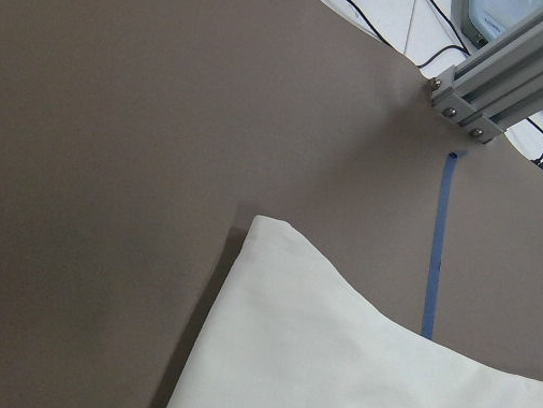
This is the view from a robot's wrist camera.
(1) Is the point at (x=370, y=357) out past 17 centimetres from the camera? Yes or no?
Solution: yes
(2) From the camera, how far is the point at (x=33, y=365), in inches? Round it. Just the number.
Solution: 8
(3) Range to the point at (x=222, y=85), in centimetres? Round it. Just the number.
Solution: 32
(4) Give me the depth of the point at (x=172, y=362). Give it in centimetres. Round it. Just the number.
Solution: 24
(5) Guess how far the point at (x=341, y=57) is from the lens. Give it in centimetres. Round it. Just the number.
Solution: 38
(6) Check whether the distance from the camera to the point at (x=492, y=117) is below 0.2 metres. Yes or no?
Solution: no
